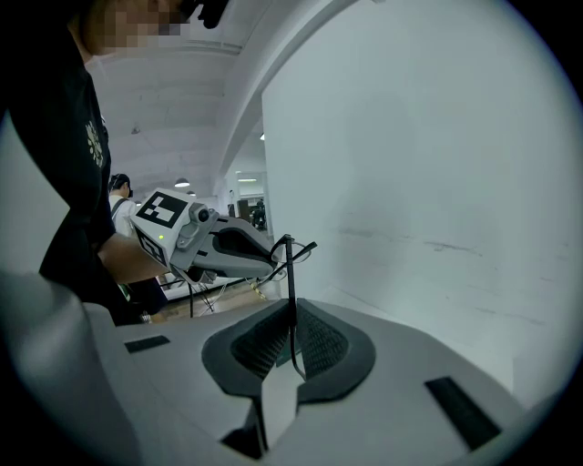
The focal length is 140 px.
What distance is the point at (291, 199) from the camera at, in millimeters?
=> 805 millimeters.
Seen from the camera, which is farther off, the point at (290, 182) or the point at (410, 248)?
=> The point at (290, 182).
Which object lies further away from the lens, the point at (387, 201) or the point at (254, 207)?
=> The point at (254, 207).
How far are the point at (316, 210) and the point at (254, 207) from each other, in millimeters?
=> 4825 millimeters.
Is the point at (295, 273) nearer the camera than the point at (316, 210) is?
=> No.
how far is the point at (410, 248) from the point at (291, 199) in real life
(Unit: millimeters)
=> 640 millimeters.
